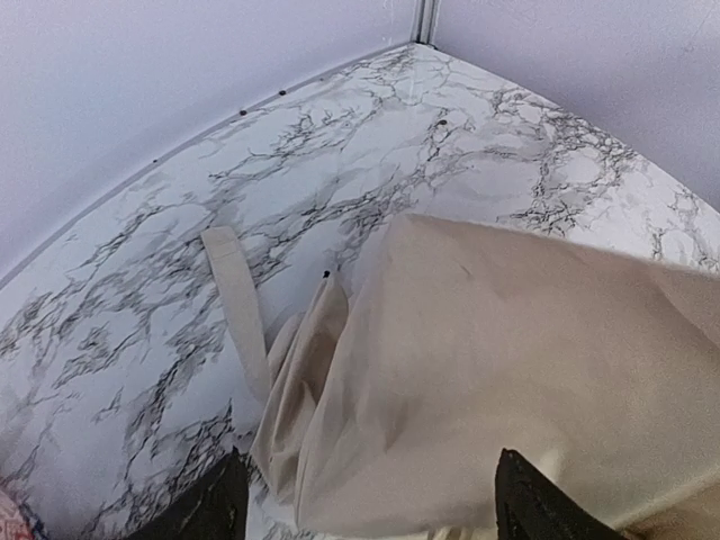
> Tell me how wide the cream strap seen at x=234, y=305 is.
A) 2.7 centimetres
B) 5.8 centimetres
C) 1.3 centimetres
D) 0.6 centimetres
A
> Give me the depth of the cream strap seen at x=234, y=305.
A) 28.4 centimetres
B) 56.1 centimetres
A
